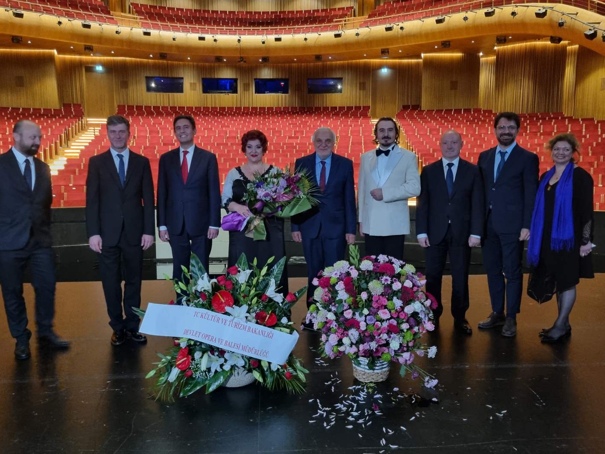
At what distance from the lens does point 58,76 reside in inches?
599

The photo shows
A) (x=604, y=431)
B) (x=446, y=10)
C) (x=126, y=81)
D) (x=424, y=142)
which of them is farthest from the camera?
(x=126, y=81)

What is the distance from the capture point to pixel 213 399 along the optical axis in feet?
6.83

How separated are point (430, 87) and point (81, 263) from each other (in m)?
13.0

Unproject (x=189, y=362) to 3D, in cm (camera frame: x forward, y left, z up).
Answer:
(198, 46, -55)

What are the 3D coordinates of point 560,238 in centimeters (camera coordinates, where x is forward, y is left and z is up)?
(263, -140, -6)

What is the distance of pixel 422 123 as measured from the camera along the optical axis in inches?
478

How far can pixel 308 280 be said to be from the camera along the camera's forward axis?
3036mm

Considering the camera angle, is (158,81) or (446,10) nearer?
(446,10)

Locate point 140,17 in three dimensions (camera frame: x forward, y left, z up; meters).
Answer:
(15.89, 5.37, 6.97)

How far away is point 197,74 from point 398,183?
15.3 metres

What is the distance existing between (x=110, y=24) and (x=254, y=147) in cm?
1305

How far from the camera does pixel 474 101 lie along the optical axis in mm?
15351

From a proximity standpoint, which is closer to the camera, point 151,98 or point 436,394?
point 436,394

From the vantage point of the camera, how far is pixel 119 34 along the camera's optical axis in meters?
13.5

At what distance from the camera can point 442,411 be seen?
1.99 metres

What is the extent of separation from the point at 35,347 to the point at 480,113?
43.9 ft

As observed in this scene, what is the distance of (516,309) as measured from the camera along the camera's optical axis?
283cm

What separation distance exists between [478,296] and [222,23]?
15.6 metres

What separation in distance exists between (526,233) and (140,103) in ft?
52.0

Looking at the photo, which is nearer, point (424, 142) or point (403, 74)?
point (424, 142)

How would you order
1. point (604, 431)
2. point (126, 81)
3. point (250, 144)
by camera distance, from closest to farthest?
1. point (604, 431)
2. point (250, 144)
3. point (126, 81)

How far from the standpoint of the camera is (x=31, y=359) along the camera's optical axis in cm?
253
